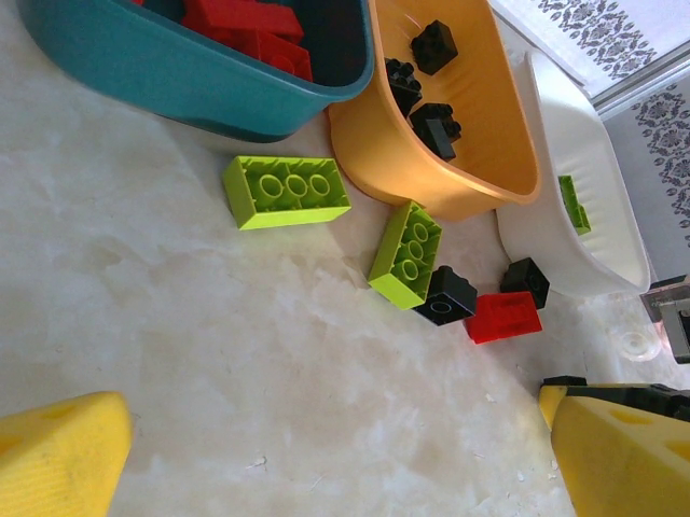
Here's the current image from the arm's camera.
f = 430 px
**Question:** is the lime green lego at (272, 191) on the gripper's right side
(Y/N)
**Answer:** N.

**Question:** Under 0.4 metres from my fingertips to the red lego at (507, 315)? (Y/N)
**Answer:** Y.

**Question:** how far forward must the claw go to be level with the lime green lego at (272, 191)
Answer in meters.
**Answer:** 0.144

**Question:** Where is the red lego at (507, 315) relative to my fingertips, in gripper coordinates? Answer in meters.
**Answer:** 0.119 to the right, 0.095 down and 0.187 forward

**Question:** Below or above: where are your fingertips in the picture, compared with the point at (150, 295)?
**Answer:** Below.

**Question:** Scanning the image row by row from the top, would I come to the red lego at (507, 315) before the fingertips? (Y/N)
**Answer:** Y.

